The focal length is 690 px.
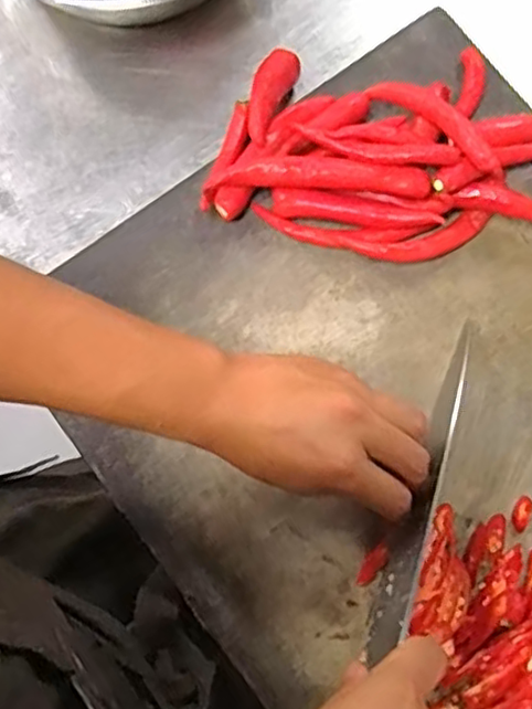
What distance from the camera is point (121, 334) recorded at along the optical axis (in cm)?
34.9

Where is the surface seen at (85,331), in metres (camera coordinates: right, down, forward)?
(-0.086, -0.011, 0.340)

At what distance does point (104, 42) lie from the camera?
50.9 centimetres

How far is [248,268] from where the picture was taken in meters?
0.449

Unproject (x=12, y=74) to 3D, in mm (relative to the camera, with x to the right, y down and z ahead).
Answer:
(-177, -197, 499)

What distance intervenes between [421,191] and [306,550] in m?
0.232

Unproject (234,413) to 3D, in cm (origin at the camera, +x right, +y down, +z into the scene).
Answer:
(-1.6, 3.1, 36.8)

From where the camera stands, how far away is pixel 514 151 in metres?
0.436

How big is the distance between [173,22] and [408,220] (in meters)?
0.235

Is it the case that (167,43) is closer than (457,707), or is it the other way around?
(457,707)

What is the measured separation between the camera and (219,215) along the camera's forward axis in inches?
17.86

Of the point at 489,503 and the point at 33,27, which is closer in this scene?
the point at 489,503

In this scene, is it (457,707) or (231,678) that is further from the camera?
(231,678)

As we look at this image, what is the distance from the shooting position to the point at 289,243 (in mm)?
451

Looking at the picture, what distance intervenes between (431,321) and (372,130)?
0.125 m

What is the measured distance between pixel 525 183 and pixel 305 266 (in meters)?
0.160

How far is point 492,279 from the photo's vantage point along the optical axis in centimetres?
44.5

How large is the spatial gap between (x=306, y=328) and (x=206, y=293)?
67 mm

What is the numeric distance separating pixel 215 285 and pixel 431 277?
0.140 metres

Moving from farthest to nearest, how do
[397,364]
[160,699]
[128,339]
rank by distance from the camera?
[397,364], [160,699], [128,339]

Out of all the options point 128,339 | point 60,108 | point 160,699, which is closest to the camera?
point 128,339

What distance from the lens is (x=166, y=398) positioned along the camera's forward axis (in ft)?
1.183

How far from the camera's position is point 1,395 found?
1.120 feet
